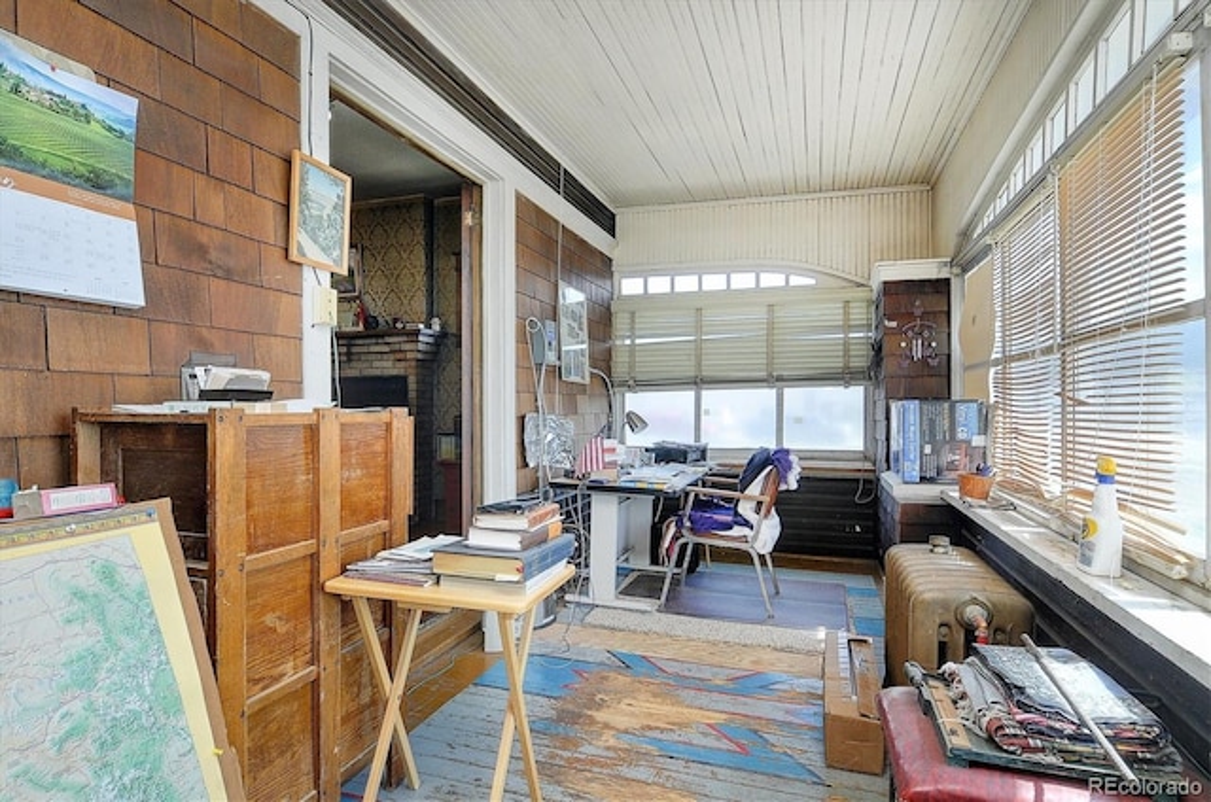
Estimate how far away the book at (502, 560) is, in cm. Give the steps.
Edges: (432, 565), (574, 555)
Physical size ≈ 39.6 cm
Apparent size = sqrt((574 - 432)^2 + (565 - 555)^2) = 142 px
Focal length ≈ 610 px
Depth = focal length * physical size / apparent size = 610 * 39.6 / 142 = 170.1 cm
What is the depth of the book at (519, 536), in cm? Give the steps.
Edges: (464, 542), (562, 531)
Physical size ≈ 28.4 cm
Apparent size = sqrt((562 - 464)^2 + (542 - 531)^2) = 99 px
Depth = focal length * physical size / apparent size = 610 * 28.4 / 99 = 175.0 cm
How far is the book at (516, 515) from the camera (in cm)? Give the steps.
Edges: (473, 517), (560, 512)
Physical size ≈ 25.8 cm
Apparent size = sqrt((560 - 473)^2 + (517 - 512)^2) = 87 px
Depth = focal length * physical size / apparent size = 610 * 25.8 / 87 = 180.9 cm
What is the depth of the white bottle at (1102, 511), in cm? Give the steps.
Edges: (1106, 455), (1097, 575)
Physical size ≈ 31.5 cm
Apparent size = sqrt((1106 - 1097)^2 + (575 - 455)^2) = 120 px
Depth = focal length * physical size / apparent size = 610 * 31.5 / 120 = 160.1 cm
